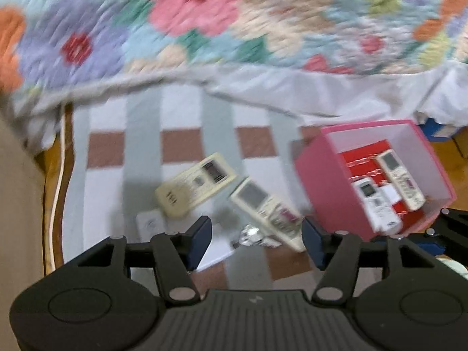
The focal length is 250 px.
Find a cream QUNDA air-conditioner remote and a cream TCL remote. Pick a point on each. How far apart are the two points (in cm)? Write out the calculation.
Cream QUNDA air-conditioner remote: pixel (276, 218), depth ~ 37.0 cm
Cream TCL remote: pixel (177, 195), depth ~ 34.6 cm
Offset across the image ~ 14.7 cm
Depth offset = 37.0 - 34.6 = 2.4 cm
Distance = sqrt(offset across the image**2 + depth offset**2) = sqrt(14.7**2 + 2.4**2) = 14.9 cm
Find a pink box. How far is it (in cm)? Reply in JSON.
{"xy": [324, 175], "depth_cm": 37.4}
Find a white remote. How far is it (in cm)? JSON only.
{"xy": [384, 219], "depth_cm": 38.7}
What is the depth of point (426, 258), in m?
0.07
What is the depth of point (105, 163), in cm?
35.0
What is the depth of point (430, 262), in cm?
6.5
